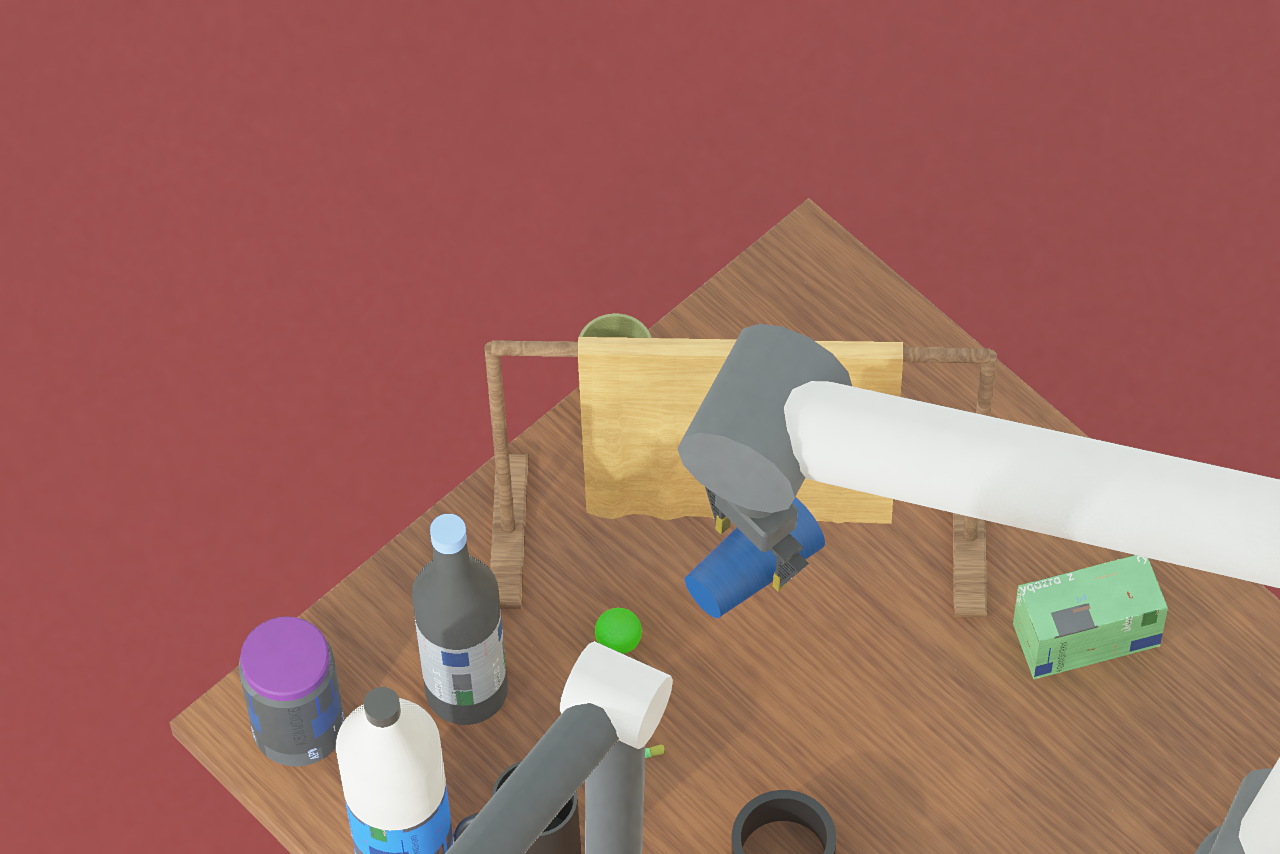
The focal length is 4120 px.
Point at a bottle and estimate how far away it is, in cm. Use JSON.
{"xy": [394, 777], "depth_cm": 345.0}
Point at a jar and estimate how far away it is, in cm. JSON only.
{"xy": [291, 691], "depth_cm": 360.3}
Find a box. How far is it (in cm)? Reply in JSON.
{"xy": [1089, 615], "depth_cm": 370.5}
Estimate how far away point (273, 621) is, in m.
3.638
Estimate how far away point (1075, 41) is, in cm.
515.2
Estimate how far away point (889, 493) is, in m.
3.256
